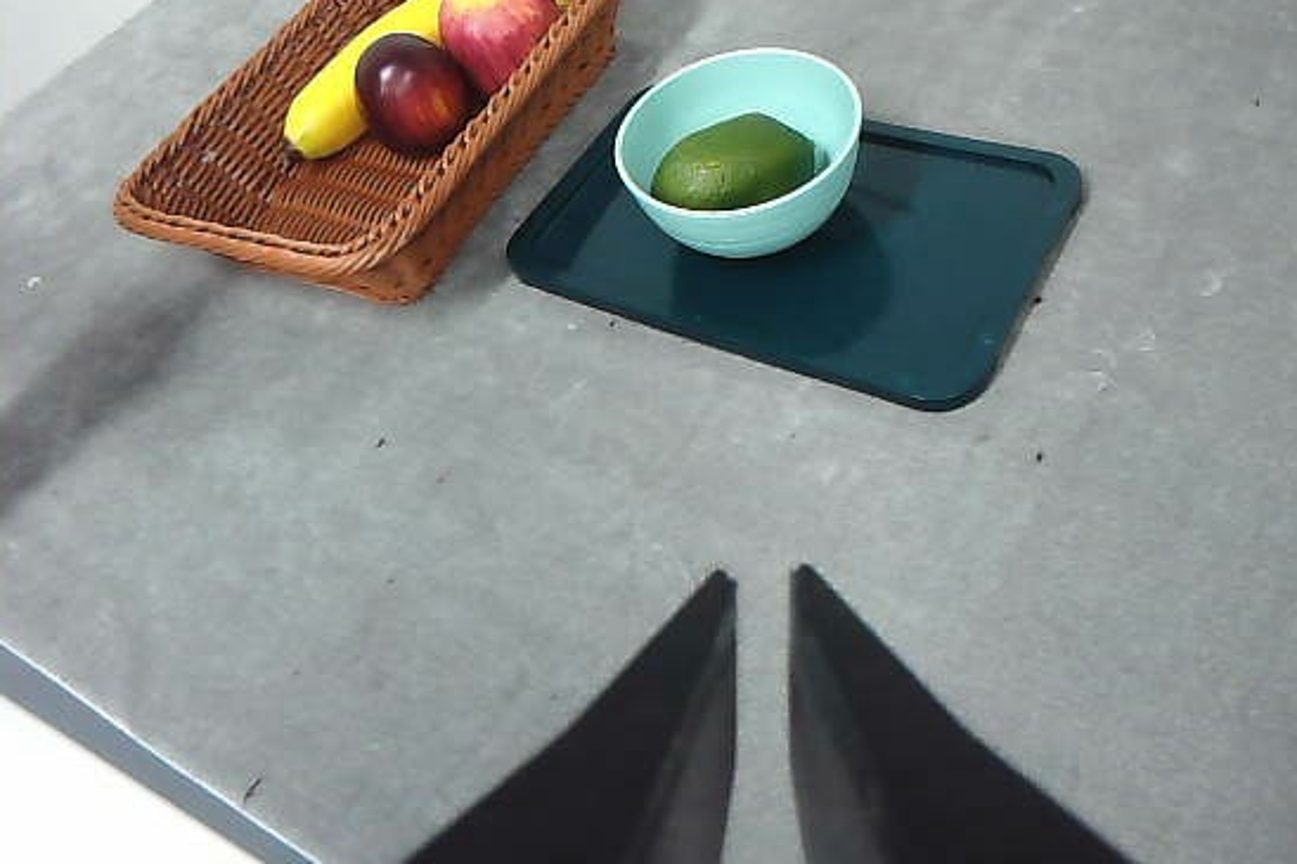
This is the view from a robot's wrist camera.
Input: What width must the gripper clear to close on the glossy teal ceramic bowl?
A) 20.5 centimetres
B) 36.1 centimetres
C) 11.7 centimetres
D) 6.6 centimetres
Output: C
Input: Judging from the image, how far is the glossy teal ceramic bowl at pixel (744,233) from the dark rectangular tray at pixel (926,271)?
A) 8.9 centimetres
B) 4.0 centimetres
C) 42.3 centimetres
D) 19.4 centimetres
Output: A
